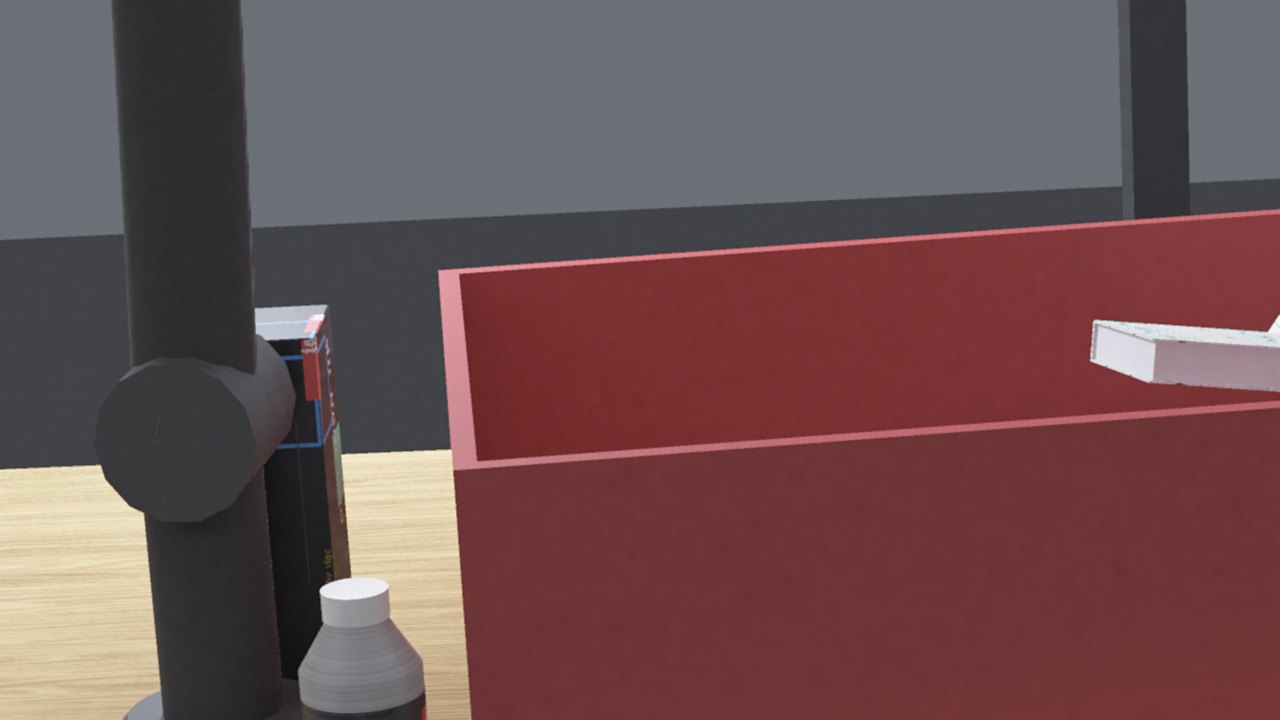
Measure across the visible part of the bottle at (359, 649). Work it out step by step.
Physical span ~ 4.5 cm
Opposite edges: (310, 649), (413, 649)
Span in pixels = 413 - 310 = 103 px
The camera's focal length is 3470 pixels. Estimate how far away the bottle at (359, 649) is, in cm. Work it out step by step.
Distance from the camera = focal length * physical span / span in pixels = 3470 * 4.5 / 103 = 151.6 cm
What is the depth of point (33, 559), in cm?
199.6
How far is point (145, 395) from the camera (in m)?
1.549
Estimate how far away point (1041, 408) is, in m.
1.924
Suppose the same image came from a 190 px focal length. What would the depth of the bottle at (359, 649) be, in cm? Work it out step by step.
Distance from the camera = focal length * physical span / span in pixels = 190 * 4.5 / 103 = 8.3 cm
